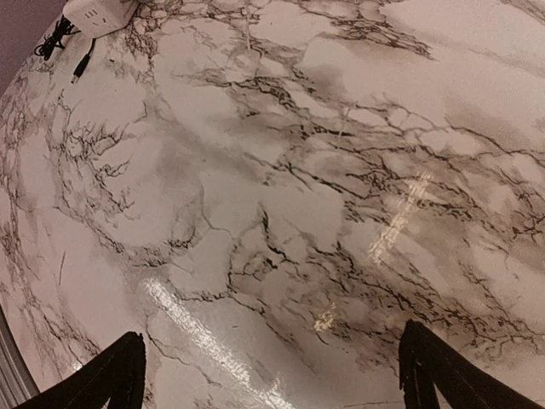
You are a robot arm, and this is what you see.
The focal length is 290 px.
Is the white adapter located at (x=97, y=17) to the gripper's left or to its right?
left

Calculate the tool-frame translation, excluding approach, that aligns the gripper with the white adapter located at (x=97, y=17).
16.6 cm to the left; 15.6 cm up

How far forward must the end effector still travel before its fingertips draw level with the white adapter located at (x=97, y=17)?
21.6 cm

